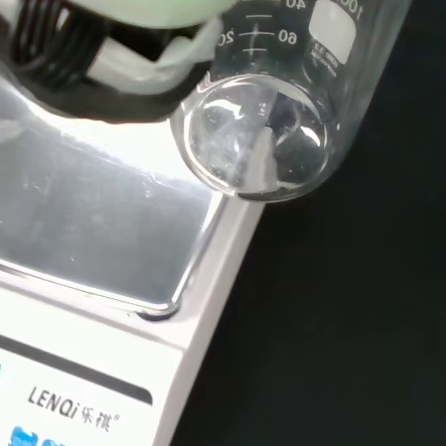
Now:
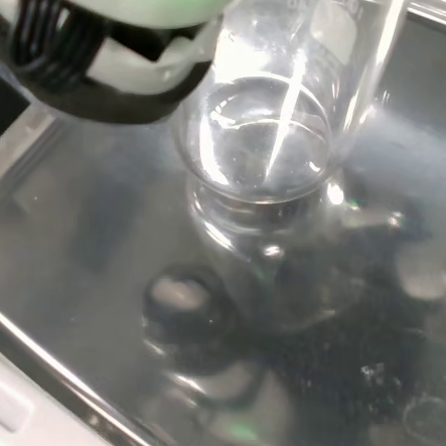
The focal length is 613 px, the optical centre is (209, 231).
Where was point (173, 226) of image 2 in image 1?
out of view
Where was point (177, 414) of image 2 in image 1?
[2, 250]
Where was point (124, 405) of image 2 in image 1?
out of view
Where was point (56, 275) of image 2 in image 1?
out of view
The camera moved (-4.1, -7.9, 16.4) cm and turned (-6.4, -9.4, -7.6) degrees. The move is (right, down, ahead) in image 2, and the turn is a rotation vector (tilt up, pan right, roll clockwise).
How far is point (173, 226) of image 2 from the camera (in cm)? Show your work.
Match in image 1: out of view, so can't triangulate
Depth by eye ~ 17.3 cm
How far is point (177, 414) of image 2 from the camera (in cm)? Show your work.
Match in image 1: (2, 250)
Lens distortion: small
Corrected for the turn = (2, 250) rotated by (6.4, 9.4, 7.6) degrees = (112, 162)
Disparity in y = 162 - 414 = -252 px
Pixels from centre = 162 - 231 = -69 px
Depth = (focal length * move down - pixels from centre * move ahead) / disparity = (613 * (-7.9) - (-69) * 16.4) / (-252) = (-4842.7 - (-1131.6)) / (-252) = -3711.1 / (-252) = 14.7 cm
